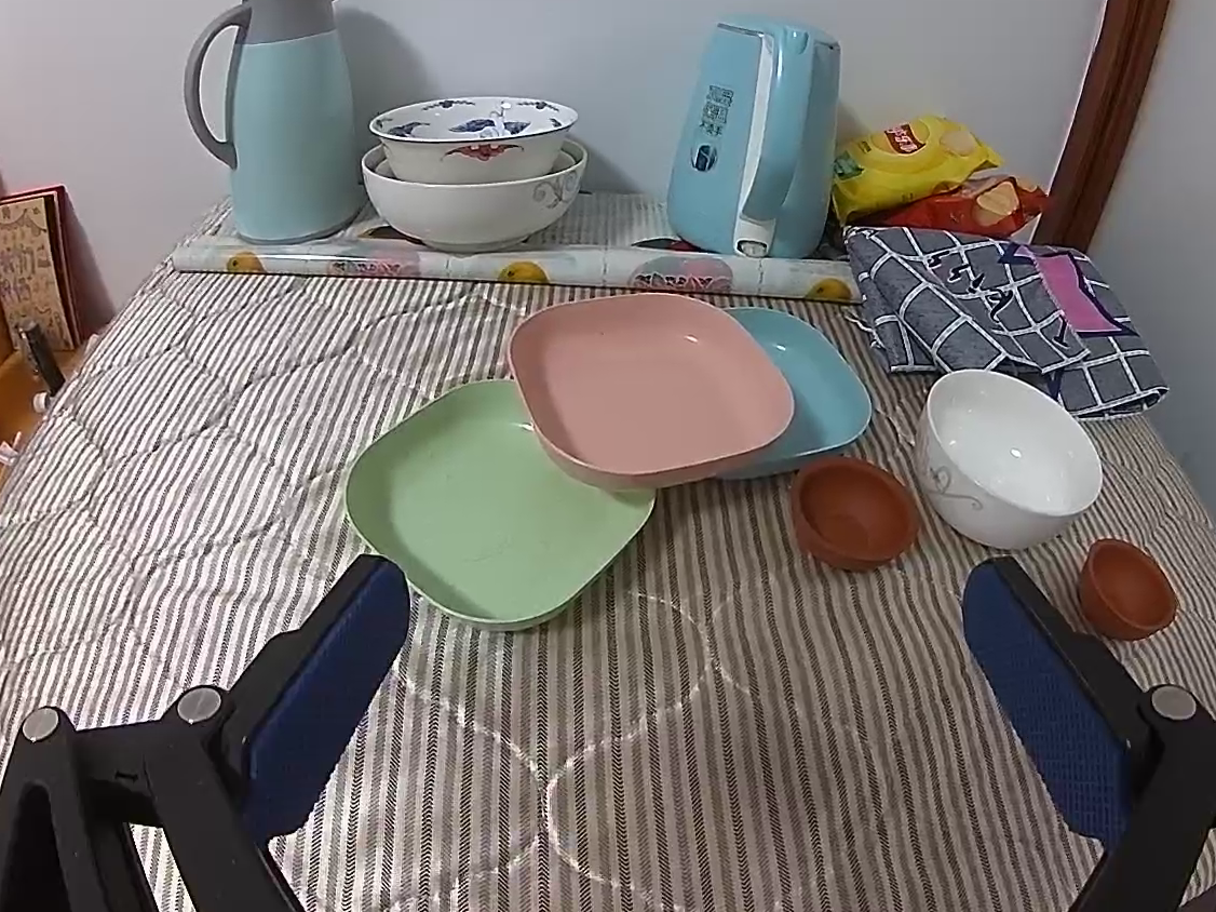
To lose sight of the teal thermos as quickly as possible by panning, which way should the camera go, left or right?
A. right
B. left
A
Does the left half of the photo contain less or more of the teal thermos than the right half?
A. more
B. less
A
